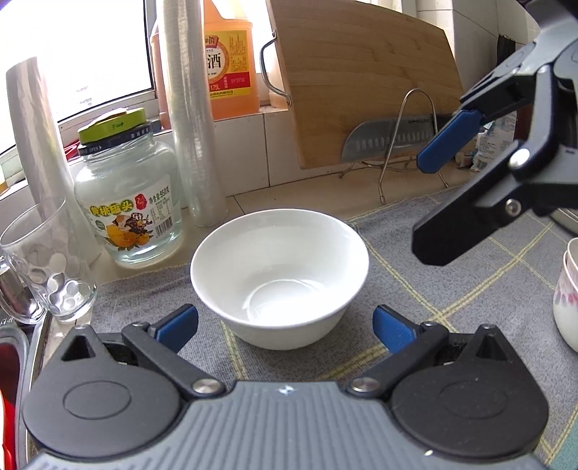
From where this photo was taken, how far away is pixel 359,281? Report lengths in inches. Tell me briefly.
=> 5.7 in.
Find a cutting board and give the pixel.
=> 361,80
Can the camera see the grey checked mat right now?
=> Yep
